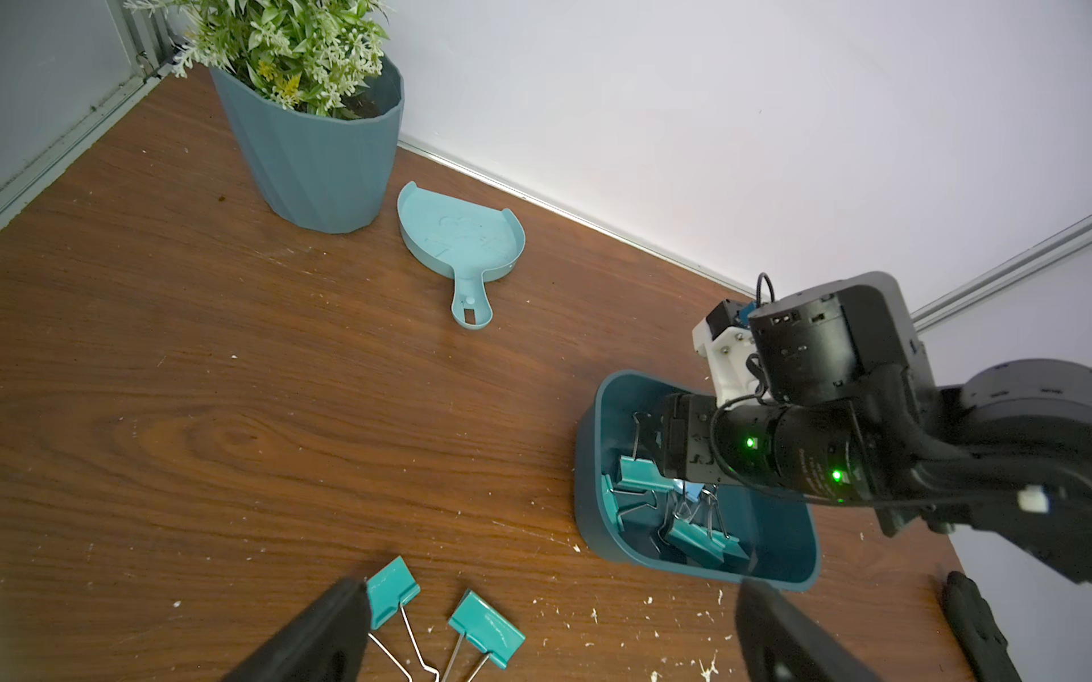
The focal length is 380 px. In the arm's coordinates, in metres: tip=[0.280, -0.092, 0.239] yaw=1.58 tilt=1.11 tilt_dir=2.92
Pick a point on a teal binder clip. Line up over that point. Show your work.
Teal binder clip: at (479, 626)
Going straight down, the gripper lands at: (410, 616)
Offset right in the image ≈ 0.047 m
Offset up in the image ≈ -0.005 m
Image right, in the arm's axes = (cos(yaw), sin(yaw)) = (cos(1.58), sin(1.58)) = (-0.009, 1.000)
Image up, in the arm's axes = (-sin(yaw), cos(yaw)) = (-1.000, -0.009)
Move = offset right × image right + offset up × image up = 0.047 × (-0.009, 1.000) + (-0.005) × (-1.000, -0.009) = (0.005, 0.047) m
Target = tip + move = (0.280, -0.092) + (0.005, 0.047) = (0.285, -0.045) m
Length of the move = √(0.005² + 0.047²) = 0.047 m
Already lined up (within 0.02 m)? 0.047 ≥ 0.02, so no
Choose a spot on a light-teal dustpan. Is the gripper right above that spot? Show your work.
Light-teal dustpan: at (468, 240)
Going straight down, the gripper lands at: (410, 616)
Offset right in the image ≈ -0.002 m
Offset up in the image ≈ 0.350 m
Image right, in the arm's axes = (cos(yaw), sin(yaw)) = (cos(1.58), sin(1.58)) = (-0.009, 1.000)
Image up, in the arm's axes = (-sin(yaw), cos(yaw)) = (-1.000, -0.009)
Move = offset right × image right + offset up × image up = -0.002 × (-0.009, 1.000) + 0.350 × (-1.000, -0.009) = (-0.350, -0.005) m
Target = tip + move = (0.280, -0.092) + (-0.350, -0.005) = (-0.070, -0.097) m
Length of the move = √((-0.350)² + (-0.005)²) = 0.350 m
Lined up (within 0.02 m)? 0.350 ≥ 0.02, so no
